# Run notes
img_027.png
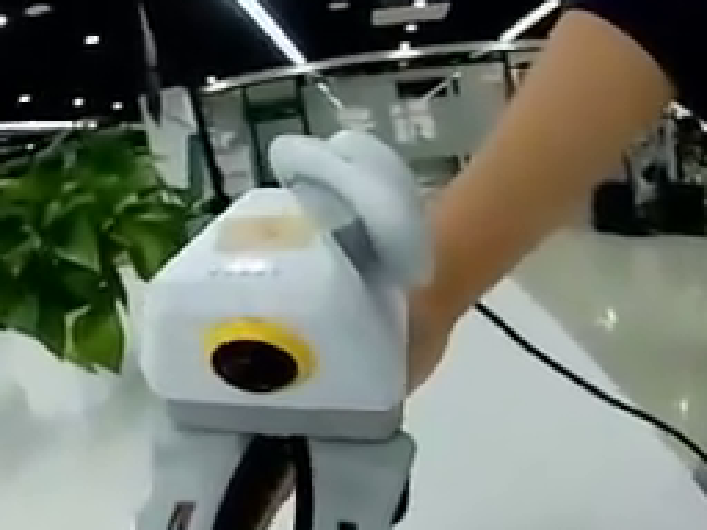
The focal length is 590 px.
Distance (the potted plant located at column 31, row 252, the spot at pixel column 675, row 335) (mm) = 3309
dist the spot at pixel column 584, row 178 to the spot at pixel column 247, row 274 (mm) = 188
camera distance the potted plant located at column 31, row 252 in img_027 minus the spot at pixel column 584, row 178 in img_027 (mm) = 264
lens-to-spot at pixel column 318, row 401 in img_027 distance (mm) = 156
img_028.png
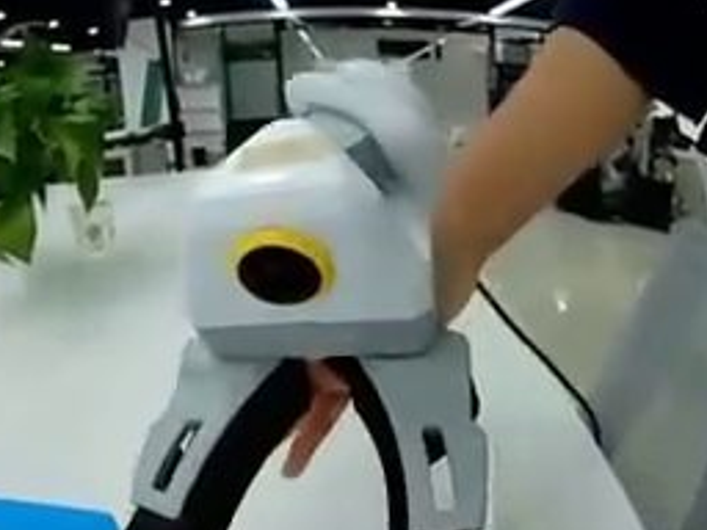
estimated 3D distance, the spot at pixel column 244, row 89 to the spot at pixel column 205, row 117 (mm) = 470
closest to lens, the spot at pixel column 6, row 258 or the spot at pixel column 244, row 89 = spot at pixel column 6, row 258
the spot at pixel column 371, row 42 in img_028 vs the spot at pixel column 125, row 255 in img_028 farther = spot at pixel column 371, row 42 in img_028
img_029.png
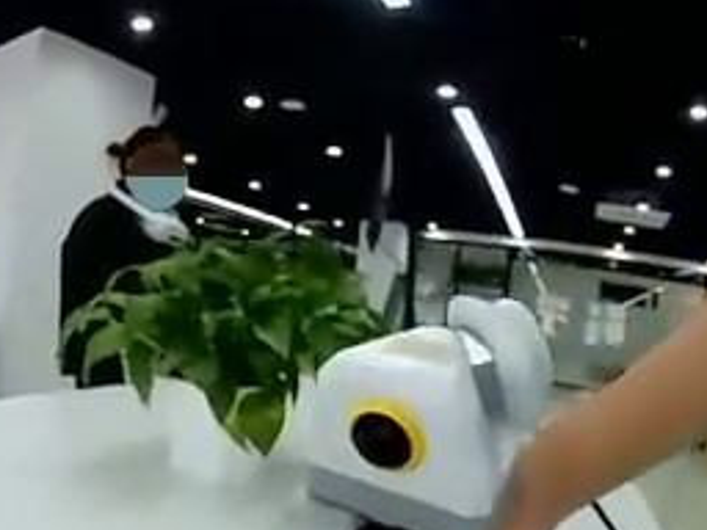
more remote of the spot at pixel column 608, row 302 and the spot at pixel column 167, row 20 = spot at pixel column 608, row 302
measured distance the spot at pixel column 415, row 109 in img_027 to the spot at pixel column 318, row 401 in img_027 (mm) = 5939
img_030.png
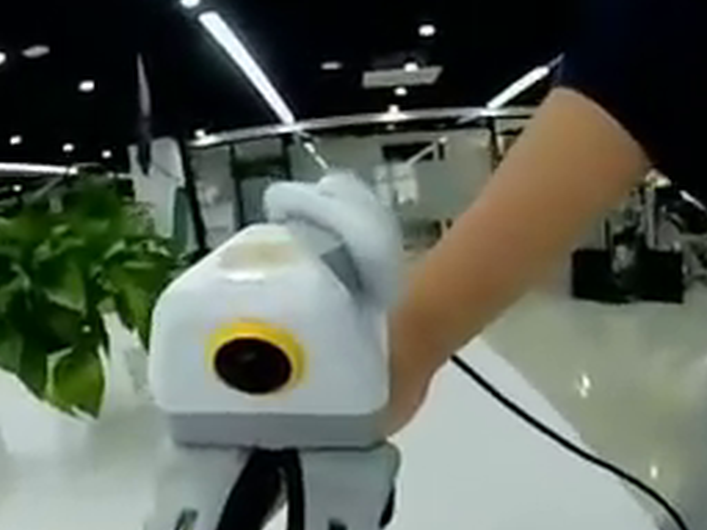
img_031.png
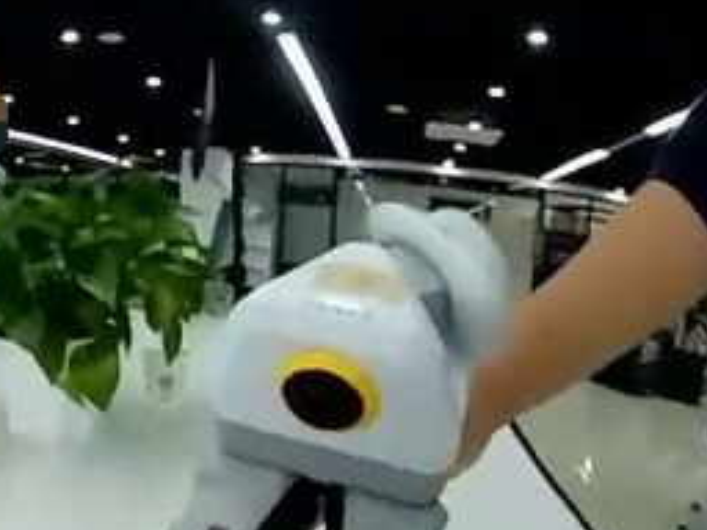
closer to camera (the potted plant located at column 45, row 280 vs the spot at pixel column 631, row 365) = potted plant located at column 45, row 280
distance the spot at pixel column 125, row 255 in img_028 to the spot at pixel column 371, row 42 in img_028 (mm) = 5385
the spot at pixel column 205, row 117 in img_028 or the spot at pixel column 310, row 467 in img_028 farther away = spot at pixel column 205, row 117 in img_028
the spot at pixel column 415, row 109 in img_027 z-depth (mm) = 5825
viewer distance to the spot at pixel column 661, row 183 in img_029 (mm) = 5224
